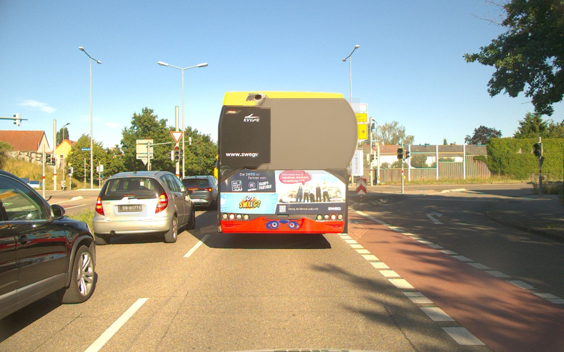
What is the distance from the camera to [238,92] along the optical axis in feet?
29.9

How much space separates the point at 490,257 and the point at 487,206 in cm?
1386

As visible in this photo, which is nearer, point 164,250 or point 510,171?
point 164,250

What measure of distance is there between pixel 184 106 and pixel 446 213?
20.4 metres

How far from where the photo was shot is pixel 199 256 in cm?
880

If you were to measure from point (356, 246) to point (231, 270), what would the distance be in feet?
11.4

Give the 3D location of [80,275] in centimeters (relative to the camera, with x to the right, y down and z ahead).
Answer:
(-248, 118, 572)

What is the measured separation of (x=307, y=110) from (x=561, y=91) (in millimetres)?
9808

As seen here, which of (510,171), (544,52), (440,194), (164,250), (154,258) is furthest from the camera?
(510,171)

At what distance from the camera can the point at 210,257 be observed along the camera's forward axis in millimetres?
8655

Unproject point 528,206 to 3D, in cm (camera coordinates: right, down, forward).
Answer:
(1011, 131, 1980)

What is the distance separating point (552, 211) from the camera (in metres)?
17.2

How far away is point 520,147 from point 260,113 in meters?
66.7

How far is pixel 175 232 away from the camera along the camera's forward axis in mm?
10691

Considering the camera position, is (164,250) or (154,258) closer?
(154,258)

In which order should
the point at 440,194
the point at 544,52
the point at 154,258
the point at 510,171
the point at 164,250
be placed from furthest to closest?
the point at 510,171, the point at 440,194, the point at 544,52, the point at 164,250, the point at 154,258

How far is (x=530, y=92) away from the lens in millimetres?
14630

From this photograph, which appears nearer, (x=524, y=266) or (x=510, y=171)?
(x=524, y=266)

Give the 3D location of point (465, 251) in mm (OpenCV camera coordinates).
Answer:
(3615, 1517, 9587)

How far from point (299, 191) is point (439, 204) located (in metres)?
15.9

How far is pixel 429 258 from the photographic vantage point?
8.69 meters

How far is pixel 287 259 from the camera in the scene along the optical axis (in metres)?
8.55

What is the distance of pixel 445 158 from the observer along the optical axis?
216ft
